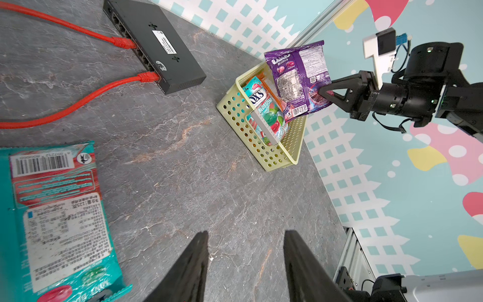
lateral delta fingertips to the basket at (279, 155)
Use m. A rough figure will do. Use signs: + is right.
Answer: 0.08
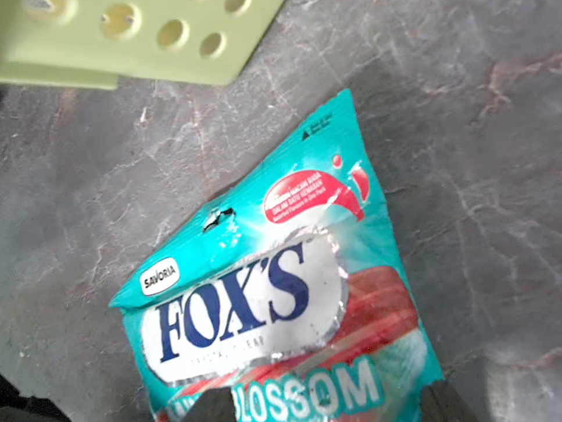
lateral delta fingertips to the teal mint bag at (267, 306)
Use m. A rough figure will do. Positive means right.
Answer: -0.02
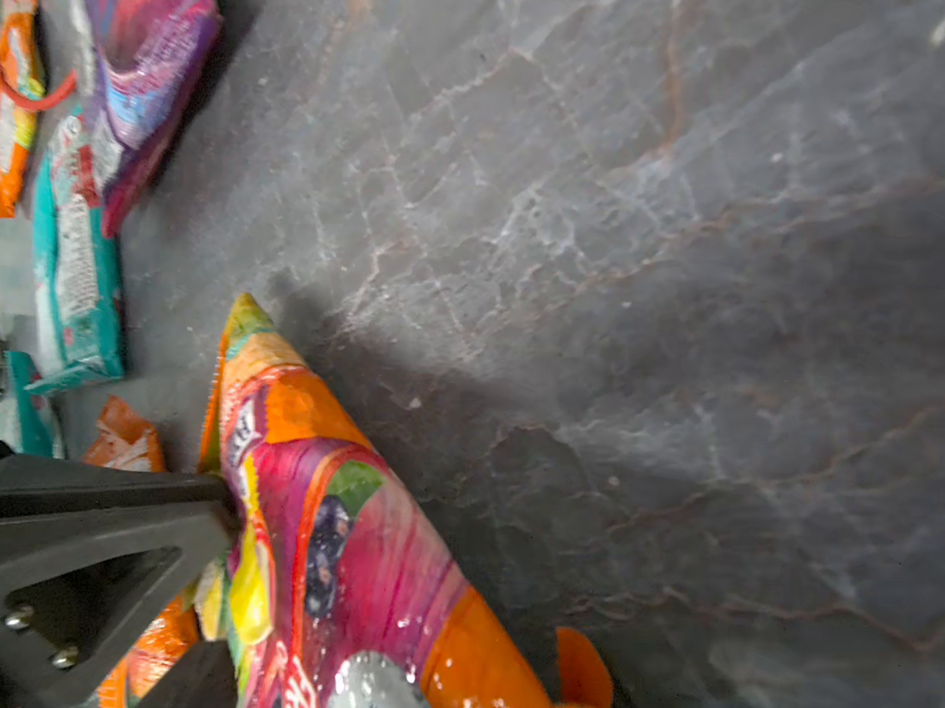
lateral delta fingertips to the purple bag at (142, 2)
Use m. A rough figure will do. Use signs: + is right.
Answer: -0.10
